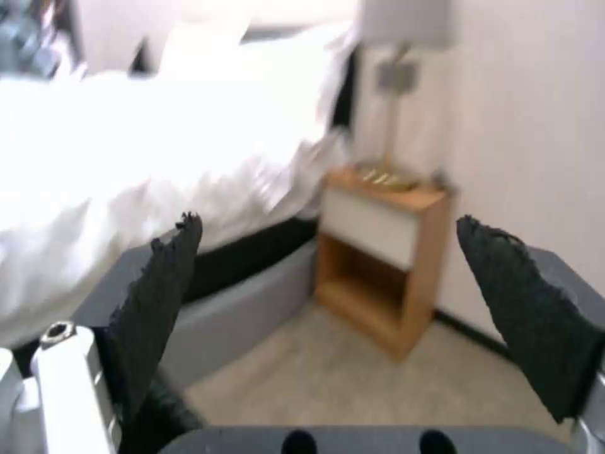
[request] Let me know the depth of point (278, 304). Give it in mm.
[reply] ~1136 mm
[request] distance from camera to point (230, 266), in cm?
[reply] ~98.5 cm
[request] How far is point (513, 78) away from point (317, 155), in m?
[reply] ~0.697 m
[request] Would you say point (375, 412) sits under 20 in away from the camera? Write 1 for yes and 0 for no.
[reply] 0
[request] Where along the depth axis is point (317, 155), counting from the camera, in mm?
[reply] ~1241 mm
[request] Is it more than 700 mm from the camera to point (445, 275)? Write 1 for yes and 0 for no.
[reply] 1
